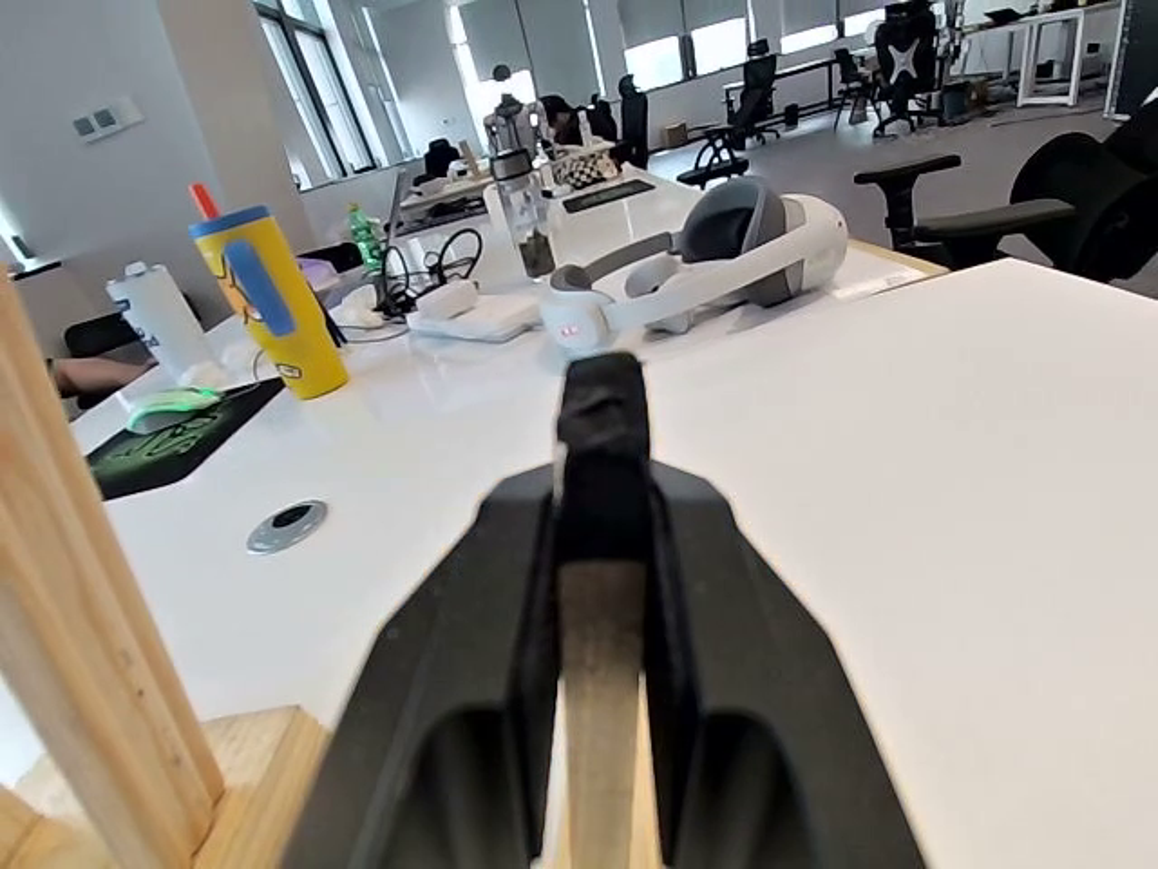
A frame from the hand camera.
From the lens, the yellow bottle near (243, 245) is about 57.4 cm away.
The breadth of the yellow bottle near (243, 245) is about 7.7 cm.
